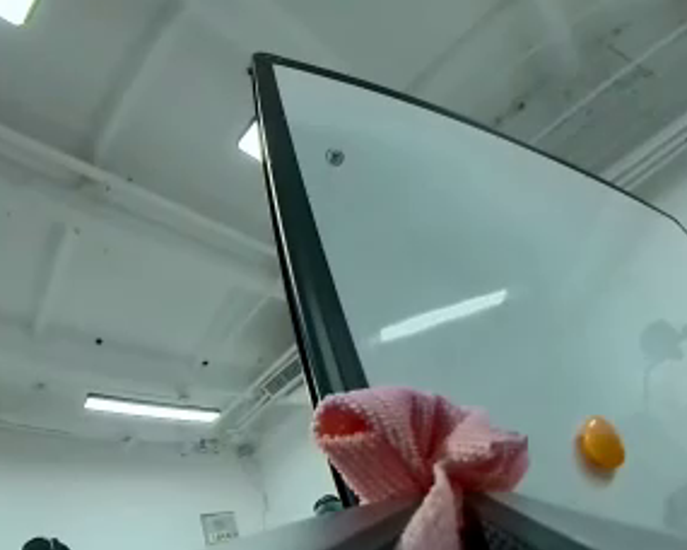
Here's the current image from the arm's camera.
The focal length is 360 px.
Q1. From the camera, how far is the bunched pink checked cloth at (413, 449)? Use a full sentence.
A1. Relative to the camera, the bunched pink checked cloth at (413, 449) sits at a depth of 0.10 m.

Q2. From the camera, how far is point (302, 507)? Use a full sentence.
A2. Relative to the camera, point (302, 507) sits at a depth of 3.57 m.

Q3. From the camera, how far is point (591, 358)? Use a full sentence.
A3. Relative to the camera, point (591, 358) sits at a depth of 0.19 m.

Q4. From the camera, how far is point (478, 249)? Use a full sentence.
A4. Relative to the camera, point (478, 249) sits at a depth of 0.24 m.

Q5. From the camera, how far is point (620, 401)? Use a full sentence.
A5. Relative to the camera, point (620, 401) sits at a depth of 0.17 m.

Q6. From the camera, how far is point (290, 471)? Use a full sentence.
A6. Relative to the camera, point (290, 471) sits at a depth of 3.84 m.

